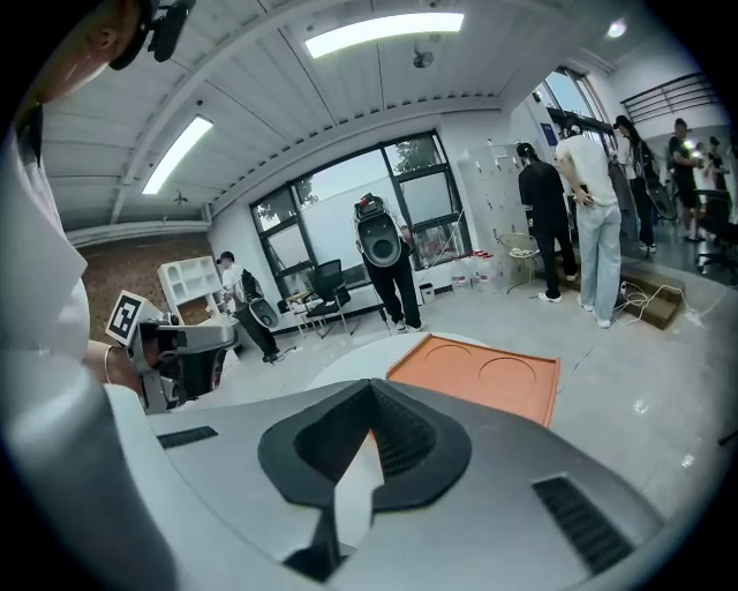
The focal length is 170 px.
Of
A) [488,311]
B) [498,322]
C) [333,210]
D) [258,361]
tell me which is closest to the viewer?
[498,322]

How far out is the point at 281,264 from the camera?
3.22 metres

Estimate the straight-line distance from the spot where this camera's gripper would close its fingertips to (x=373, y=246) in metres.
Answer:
1.41

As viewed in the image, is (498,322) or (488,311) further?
(488,311)

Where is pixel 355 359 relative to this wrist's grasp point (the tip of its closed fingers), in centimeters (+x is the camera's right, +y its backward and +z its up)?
(-4.0, -40.2, -14.5)

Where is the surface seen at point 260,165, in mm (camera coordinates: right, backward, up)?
(-1908, -2292, 2211)

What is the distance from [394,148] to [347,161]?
2.727 feet

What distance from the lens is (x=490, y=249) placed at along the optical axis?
2.07 m

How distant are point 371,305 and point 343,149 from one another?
2.67 meters

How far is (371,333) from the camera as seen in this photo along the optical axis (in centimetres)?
223.4

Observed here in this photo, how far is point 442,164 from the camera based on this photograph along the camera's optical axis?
2.37 meters

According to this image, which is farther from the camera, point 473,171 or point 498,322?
point 473,171

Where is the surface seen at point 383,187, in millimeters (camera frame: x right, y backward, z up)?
(202, -2624, 1768)

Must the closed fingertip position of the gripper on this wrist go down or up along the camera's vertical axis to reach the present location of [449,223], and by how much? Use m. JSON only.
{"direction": "up", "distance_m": 1.248}

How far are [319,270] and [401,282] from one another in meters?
1.47

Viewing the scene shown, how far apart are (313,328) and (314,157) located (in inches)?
115.38

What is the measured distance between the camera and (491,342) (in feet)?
4.21

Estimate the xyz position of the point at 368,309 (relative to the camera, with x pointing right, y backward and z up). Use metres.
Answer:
(-0.047, -2.977, -0.268)

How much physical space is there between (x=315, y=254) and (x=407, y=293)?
211.8cm

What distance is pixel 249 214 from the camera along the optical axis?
9.456 feet

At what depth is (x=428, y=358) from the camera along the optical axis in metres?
0.31

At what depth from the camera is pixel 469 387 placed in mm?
220

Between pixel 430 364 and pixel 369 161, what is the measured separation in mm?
3262

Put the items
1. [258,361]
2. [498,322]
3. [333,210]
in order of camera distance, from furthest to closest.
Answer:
[333,210] > [258,361] > [498,322]

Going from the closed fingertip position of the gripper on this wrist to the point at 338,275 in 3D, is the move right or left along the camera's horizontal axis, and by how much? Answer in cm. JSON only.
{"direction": "left", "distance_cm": 45.8}

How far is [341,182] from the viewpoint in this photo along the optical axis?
2.69m

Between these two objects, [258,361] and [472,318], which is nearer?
[472,318]
